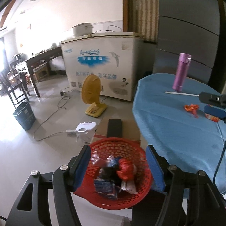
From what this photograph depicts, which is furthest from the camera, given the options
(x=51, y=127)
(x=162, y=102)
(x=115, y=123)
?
(x=51, y=127)

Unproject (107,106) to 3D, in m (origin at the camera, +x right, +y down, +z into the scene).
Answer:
(-0.063, -0.083, 1.361)

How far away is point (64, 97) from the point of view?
1.610 m

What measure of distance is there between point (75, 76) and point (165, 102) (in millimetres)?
1390

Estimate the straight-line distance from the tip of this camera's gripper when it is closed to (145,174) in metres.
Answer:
0.239

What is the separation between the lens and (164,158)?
8.2cm

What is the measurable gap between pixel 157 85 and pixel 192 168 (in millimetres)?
464

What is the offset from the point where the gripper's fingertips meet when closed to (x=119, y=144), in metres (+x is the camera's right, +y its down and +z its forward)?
(0.018, 0.069, 0.239)

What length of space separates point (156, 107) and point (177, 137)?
0.508ft

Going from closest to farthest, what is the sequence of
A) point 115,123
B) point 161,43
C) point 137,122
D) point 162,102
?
point 137,122, point 162,102, point 115,123, point 161,43

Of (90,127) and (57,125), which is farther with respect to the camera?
(57,125)

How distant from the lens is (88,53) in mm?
1147

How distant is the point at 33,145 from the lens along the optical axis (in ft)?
3.104

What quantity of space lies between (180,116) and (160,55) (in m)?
0.703

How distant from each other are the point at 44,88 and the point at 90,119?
1598 millimetres

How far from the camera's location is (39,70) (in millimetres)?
2255

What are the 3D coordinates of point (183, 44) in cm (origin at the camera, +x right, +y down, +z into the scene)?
(58.1, -59.7, 62.0)

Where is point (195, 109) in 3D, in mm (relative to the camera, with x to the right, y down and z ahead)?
(359, -20, 368)

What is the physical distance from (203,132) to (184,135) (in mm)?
101

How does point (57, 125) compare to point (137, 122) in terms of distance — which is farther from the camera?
point (57, 125)

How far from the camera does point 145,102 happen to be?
426mm

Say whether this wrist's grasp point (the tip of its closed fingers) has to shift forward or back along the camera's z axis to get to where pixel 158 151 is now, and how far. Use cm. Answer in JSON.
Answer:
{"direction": "forward", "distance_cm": 14.7}

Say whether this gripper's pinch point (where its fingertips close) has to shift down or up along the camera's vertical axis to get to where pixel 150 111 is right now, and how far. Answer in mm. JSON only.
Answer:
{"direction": "up", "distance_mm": 51}

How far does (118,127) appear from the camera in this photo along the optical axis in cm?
55.5

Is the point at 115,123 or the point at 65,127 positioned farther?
the point at 65,127

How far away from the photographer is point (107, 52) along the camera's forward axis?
1.056m

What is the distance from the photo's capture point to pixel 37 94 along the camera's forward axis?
1.663 m
